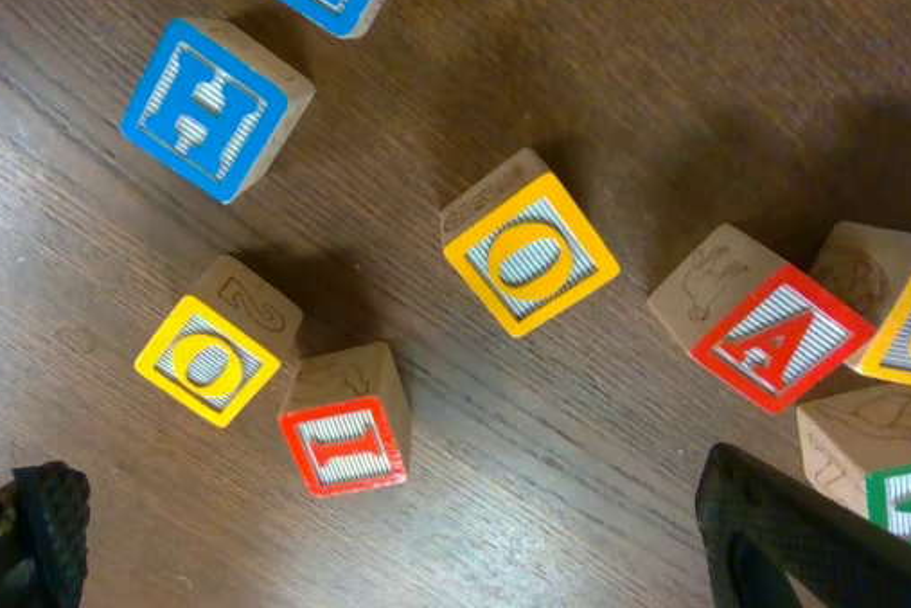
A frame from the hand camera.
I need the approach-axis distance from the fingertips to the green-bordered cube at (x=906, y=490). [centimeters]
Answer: 3.9
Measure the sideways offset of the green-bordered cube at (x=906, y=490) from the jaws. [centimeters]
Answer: 13.6 to the right
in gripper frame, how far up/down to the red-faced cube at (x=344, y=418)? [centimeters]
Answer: 2.9 down
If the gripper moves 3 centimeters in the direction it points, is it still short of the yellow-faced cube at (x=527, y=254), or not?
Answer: Yes
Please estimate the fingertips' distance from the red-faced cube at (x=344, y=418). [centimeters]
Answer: 6.2
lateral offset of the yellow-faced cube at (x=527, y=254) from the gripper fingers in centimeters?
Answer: 3.6 to the right
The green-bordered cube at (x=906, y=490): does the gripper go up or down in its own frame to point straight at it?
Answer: down
